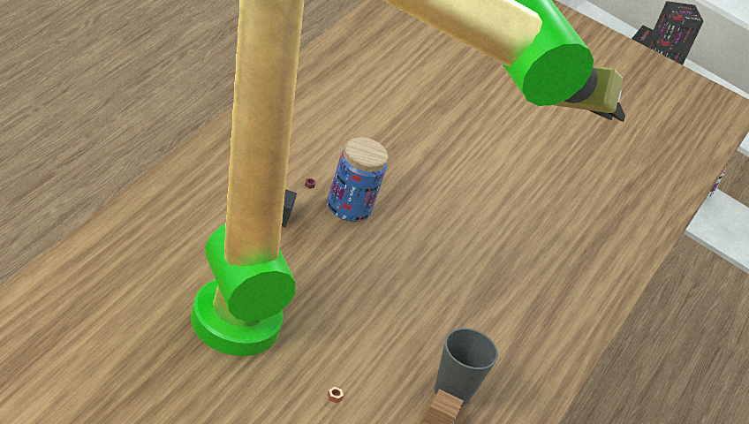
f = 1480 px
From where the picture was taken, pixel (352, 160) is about 2.31 m away.
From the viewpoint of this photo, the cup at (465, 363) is 2.16 m away.
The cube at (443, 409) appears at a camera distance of 2.08 m.
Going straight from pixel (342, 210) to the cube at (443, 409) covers 0.43 m.
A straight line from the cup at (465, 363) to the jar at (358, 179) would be 0.36 m long.
